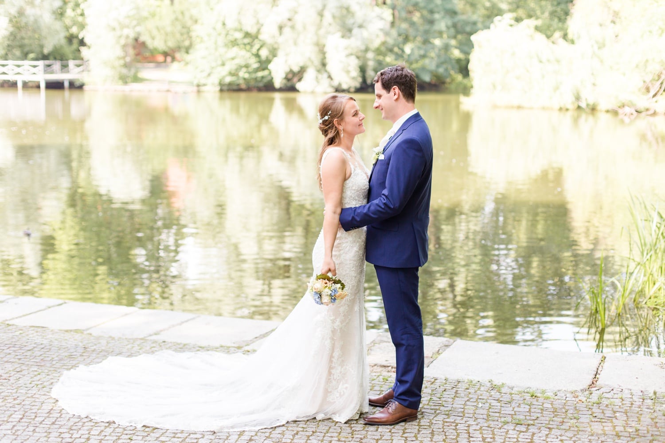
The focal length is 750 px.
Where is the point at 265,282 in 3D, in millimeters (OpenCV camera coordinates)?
(-714, 648, 7984)

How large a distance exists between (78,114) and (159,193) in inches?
595

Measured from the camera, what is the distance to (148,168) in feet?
50.8

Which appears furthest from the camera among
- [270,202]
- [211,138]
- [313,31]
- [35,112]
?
[313,31]

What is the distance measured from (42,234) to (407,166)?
25.1ft

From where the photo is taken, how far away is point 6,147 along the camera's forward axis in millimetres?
17812

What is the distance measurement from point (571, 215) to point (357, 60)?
27614 millimetres

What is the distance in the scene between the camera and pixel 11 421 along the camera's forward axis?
3531 mm

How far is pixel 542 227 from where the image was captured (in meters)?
10.8

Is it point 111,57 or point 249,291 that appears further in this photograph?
point 111,57

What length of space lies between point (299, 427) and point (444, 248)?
6147 mm

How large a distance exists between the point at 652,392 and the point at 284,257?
5.48m

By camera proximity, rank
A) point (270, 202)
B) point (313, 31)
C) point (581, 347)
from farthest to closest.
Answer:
1. point (313, 31)
2. point (270, 202)
3. point (581, 347)

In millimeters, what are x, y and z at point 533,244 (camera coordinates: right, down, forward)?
(2606, 296, 9734)

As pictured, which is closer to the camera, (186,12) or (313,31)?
(313,31)

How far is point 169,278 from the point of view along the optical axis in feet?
26.4

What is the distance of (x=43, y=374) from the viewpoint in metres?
4.24

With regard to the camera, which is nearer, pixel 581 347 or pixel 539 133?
pixel 581 347

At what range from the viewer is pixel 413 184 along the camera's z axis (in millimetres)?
3424

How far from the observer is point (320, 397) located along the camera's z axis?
3645mm

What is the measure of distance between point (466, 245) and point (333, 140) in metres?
6.26

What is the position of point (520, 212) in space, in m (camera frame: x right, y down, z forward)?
(2.94, -0.13, 11.73)

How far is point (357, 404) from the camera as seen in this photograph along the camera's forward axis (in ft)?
12.0
